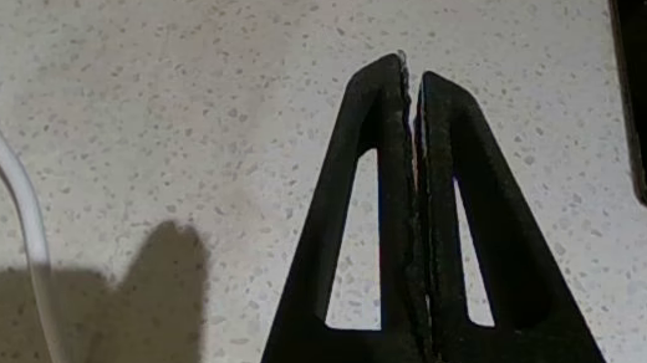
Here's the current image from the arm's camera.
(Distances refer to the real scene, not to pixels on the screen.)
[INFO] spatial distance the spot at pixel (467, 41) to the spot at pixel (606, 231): 10.7 centimetres
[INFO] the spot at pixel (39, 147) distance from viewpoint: 32.7 centimetres
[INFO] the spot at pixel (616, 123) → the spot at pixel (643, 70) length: 3.4 centimetres
